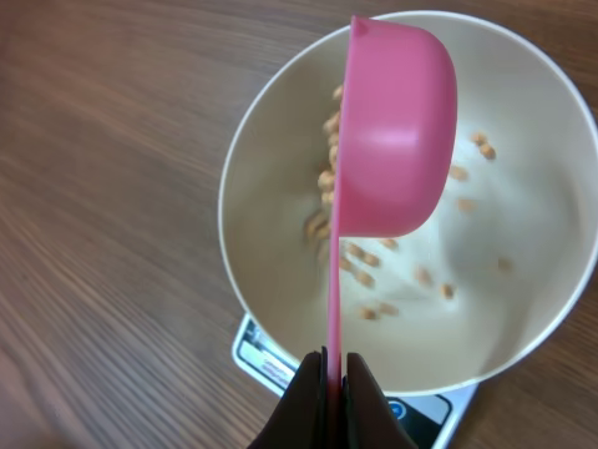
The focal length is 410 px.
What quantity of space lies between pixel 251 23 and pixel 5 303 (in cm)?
37.1

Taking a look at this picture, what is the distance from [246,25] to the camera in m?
0.355

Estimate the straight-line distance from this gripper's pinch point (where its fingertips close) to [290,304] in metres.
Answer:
0.119

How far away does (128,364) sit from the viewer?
354 mm

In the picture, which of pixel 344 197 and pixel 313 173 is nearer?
pixel 344 197

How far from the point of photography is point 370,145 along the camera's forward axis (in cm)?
10.5

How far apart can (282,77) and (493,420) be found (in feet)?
0.744

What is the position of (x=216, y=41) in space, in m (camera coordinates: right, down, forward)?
(-0.073, -0.163, 0.367)

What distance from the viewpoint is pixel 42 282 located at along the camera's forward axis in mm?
416

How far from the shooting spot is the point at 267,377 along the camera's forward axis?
0.914 ft

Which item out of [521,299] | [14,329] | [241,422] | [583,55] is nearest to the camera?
[521,299]

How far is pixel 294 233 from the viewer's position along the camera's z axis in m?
0.241

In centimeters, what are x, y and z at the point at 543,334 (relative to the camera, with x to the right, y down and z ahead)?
(8.7, 3.9, 13.6)

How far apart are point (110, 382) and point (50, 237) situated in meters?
0.161

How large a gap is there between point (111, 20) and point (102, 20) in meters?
0.014

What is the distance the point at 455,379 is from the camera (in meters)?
0.151

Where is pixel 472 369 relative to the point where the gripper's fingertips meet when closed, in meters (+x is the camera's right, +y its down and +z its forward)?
(0.060, 0.022, 0.057)

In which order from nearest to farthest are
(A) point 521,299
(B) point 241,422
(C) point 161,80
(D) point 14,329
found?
(A) point 521,299 → (B) point 241,422 → (C) point 161,80 → (D) point 14,329

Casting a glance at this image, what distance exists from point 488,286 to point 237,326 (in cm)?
18.8

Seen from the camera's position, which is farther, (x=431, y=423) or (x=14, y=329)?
(x=14, y=329)

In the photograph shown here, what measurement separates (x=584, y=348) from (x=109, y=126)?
43.0cm

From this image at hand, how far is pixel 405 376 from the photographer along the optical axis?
0.551 ft

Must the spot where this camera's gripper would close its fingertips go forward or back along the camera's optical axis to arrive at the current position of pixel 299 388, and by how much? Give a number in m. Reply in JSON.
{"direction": "back", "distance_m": 0.021}

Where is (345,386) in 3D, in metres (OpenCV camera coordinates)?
(0.009, 0.031, 0.076)

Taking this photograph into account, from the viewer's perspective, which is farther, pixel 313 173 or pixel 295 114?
pixel 313 173

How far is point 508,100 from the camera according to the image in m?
0.176

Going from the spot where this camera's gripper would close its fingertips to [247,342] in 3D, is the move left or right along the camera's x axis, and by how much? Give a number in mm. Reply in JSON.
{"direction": "left", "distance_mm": 44}
